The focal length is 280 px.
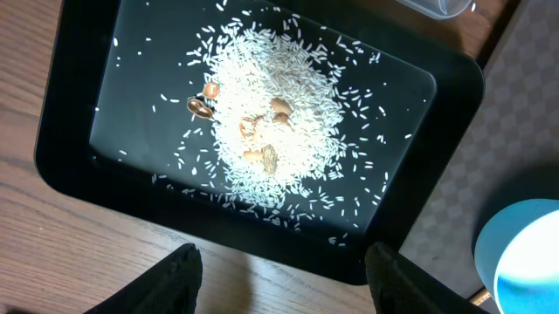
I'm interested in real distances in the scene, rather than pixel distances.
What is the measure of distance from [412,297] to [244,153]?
0.18 metres

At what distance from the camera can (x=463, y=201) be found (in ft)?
0.83

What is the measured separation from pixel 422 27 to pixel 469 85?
58 mm

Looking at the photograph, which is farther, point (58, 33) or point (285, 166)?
point (285, 166)

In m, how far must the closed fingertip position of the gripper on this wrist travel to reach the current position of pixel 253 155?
0.14

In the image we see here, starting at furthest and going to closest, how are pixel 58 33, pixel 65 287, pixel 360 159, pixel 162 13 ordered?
pixel 65 287
pixel 360 159
pixel 162 13
pixel 58 33

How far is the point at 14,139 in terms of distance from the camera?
8.87 inches

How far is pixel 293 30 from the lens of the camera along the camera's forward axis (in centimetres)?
21.0

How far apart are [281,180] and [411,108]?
0.12 m

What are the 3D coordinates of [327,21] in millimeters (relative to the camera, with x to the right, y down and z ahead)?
(34, -99, 206)

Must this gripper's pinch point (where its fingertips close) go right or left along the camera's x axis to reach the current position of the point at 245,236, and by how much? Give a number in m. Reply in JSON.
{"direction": "left", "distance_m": 0.028}

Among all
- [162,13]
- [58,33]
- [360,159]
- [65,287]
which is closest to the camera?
[58,33]

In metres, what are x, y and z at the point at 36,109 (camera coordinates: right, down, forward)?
(-0.192, -0.038, 0.220)

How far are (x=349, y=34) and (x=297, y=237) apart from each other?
172 millimetres

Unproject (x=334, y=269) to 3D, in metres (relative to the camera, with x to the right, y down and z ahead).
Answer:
(0.044, 0.092, 0.234)

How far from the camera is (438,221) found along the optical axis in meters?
0.26

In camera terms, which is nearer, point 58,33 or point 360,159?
point 58,33

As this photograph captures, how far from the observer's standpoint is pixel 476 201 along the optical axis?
9.99 inches

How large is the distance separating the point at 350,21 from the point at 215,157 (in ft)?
0.47

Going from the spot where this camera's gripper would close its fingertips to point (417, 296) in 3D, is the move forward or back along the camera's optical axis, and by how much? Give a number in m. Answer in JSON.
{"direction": "back", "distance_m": 0.034}

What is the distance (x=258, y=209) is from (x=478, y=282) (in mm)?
229

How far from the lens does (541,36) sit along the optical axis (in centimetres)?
21.8

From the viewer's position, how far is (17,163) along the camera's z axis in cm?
23.0

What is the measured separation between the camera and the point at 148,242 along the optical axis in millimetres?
254

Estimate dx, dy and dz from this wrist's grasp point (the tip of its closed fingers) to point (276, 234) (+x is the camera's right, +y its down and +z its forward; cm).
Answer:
(-0.4, 3.3, 15.3)

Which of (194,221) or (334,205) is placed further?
(334,205)

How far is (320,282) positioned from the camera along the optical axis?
27.4 cm
